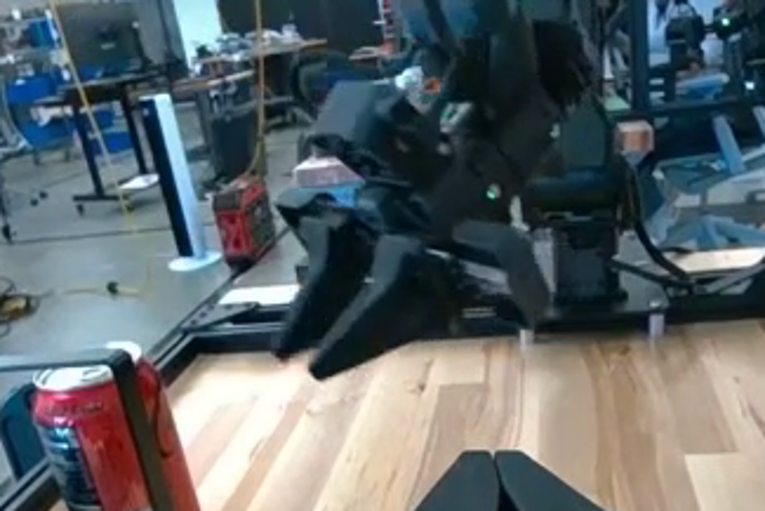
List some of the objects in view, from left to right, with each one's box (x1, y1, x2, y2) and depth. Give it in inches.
1. blue storage bin: [7, 73, 59, 106]; 184.0 in
2. blue storage bin: [21, 118, 75, 148]; 194.4 in
3. office desk: [33, 73, 162, 210]; 177.5 in
4. computer monitor: [56, 2, 148, 73]; 174.0 in
5. office desk: [198, 38, 327, 108]; 185.2 in

